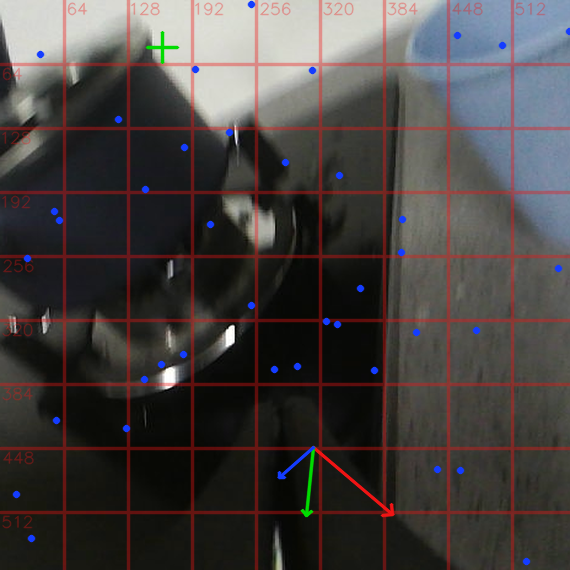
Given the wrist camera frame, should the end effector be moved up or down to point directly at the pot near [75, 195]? up
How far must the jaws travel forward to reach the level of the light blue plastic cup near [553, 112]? ~108 mm
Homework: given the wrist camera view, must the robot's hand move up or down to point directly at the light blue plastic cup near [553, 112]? up
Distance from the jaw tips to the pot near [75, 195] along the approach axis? ~172 mm
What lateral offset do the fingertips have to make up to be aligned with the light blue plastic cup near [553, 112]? right 89 mm
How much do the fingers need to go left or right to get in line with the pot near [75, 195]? left 94 mm
